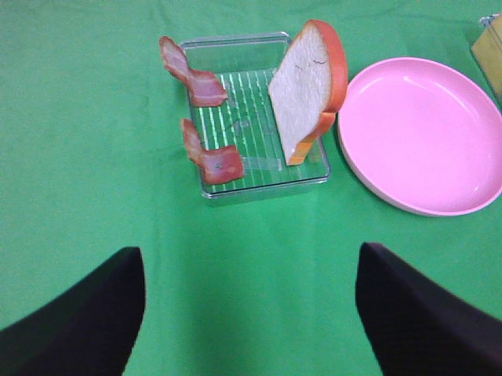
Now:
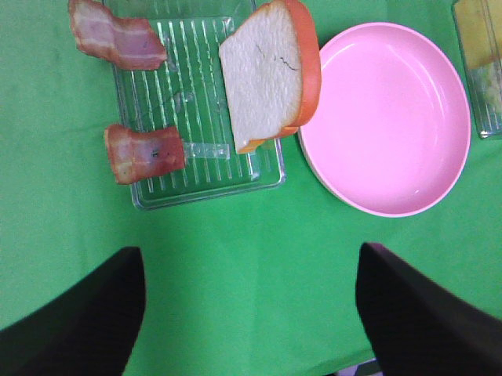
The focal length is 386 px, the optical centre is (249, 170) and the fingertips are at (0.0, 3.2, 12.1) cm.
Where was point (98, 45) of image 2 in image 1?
[178, 71]
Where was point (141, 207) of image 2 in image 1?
[207, 197]
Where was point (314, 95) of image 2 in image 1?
[343, 80]
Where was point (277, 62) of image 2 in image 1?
[311, 67]
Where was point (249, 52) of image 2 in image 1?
[290, 75]
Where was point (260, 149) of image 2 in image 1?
[308, 161]
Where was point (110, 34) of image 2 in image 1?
[186, 68]
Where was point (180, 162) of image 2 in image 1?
[239, 171]
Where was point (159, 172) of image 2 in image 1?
[222, 180]
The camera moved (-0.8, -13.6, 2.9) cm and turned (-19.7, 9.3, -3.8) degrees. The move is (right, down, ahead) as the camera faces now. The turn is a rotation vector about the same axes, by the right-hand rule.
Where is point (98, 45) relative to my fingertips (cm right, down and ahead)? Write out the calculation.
In image 1: (178, 71)
Lens distortion: small
Corrected for the turn = (178, 71) rotated by (19.7, -9.3, 3.8) degrees = (104, -109)
Disparity in y = -109 - 45 = -154 px
Pixels from centre = -109 - 170 = -279 px
Depth = (focal length * move down - pixels from centre * move ahead) / disparity = (386 * (-13.6) - (-279) * 2.9) / (-154) = (-5249.6 - (-809.1)) / (-154) = -4440.5 / (-154) = 28.8 cm
Right of the camera = (x - centre x) * depth / focal length = (98 - 249) * 28.8 / 386 = -11.3 cm
Down from the camera = (y - centre y) * depth / focal length = (45 - 170) * 28.8 / 386 = -9.3 cm
Offset = (right, down, depth) - fingertips = (-11.3, -9.3, 28.8) - (0.0, 3.2, 12.1) = (-11.3, -12.5, 16.7) cm
Would the fingertips close on that exact spot? no
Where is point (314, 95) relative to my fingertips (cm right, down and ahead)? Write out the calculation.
In image 1: (343, 80)
Lens distortion: small
Corrected for the turn = (343, 80) rotated by (19.7, -9.3, 3.8) degrees = (298, -68)
Disparity in y = -68 - 95 = -163 px
Pixels from centre = -68 - 170 = -238 px
Depth = (focal length * move down - pixels from centre * move ahead) / disparity = (386 * (-13.6) - (-238) * 2.9) / (-163) = (-5249.6 - (-690.2)) / (-163) = -4559.4 / (-163) = 28.0 cm
Right of the camera = (x - centre x) * depth / focal length = (314 - 249) * 28.0 / 386 = 4.7 cm
Down from the camera = (y - centre y) * depth / focal length = (95 - 170) * 28.0 / 386 = -5.4 cm
Offset = (right, down, depth) - fingertips = (4.7, -5.4, 28.0) - (0.0, 3.2, 12.1) = (4.7, -8.6, 15.9) cm
Would the fingertips close on that exact spot? no
